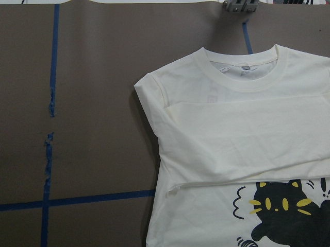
the surface at <260, 75> z distance from camera ... 0.490 m.
measured depth of the folded sleeve at <247, 134> ... 0.442 m.
dist the folded sleeve at <247, 134> to the surface at <77, 70> ... 0.339 m.
viewer distance to the surface at <299, 101> ... 0.480 m.
depth of the surface at <245, 110> ... 0.458 m.
camera range to the surface at <77, 70> ... 0.452 m.
